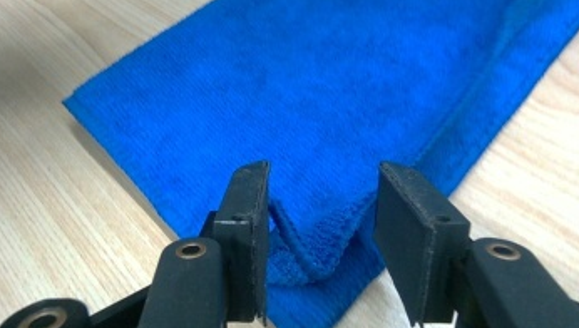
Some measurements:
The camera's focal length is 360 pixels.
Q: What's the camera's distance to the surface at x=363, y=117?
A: 15.8 cm
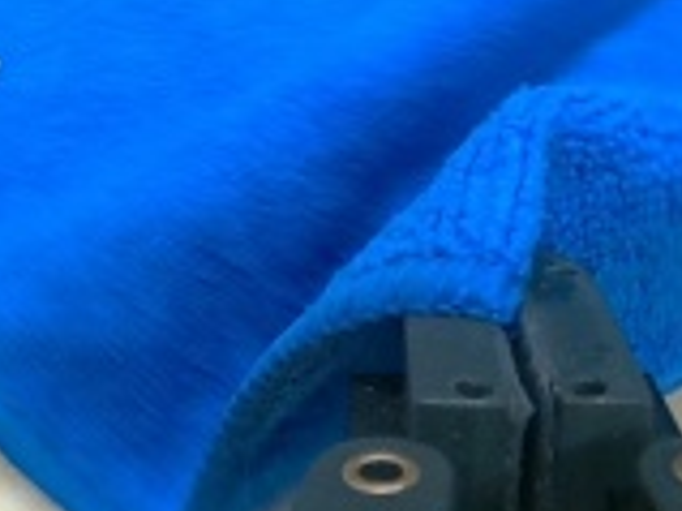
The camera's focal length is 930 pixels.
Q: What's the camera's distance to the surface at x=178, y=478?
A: 12.7 cm
